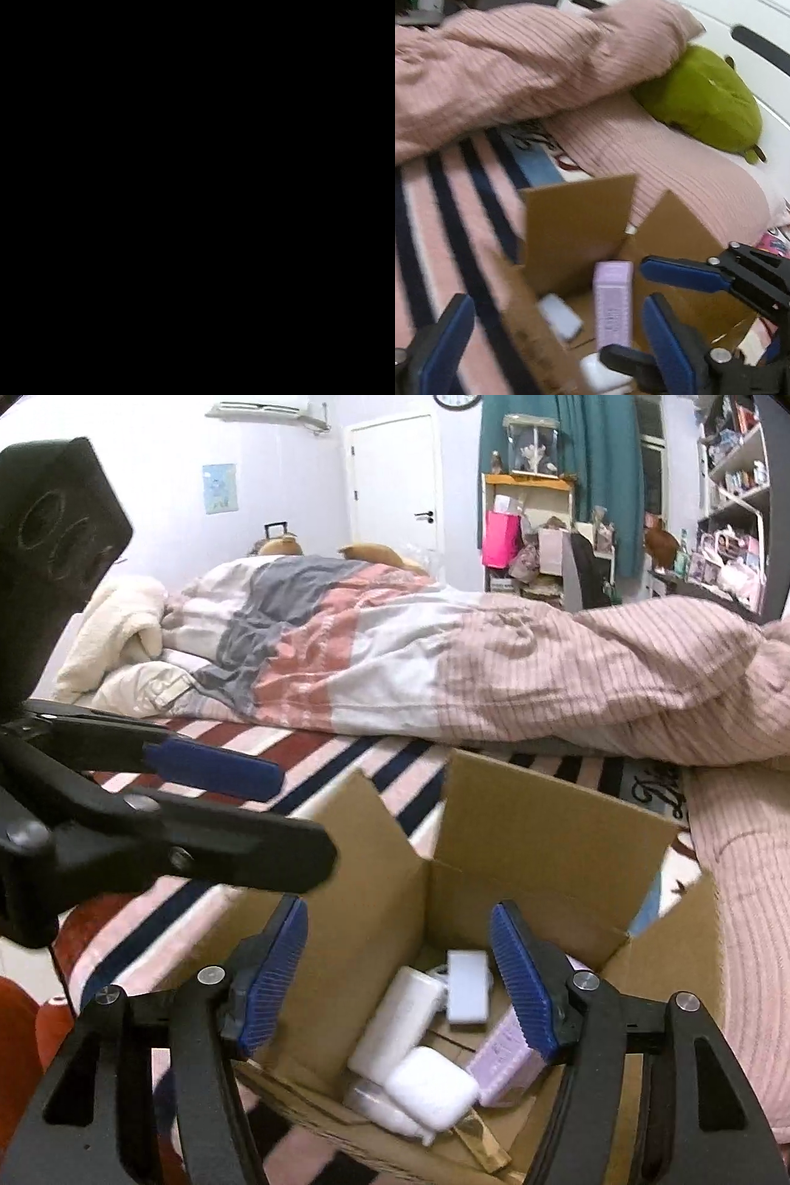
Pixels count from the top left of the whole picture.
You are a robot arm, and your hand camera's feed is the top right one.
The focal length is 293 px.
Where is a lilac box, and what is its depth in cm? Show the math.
Position in the image: (611, 303)
Edges: (593, 305), (632, 305)
Size in pixels = 632 − 593 = 39 px
True size ≈ 4.1 cm
Depth = focal length × true size / size in pixels = 293 × 4.1 / 39 = 30.8 cm
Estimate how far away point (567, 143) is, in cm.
56.5
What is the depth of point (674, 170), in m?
0.483
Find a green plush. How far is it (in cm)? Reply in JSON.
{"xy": [708, 98], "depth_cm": 53.4}
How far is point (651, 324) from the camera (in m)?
0.108
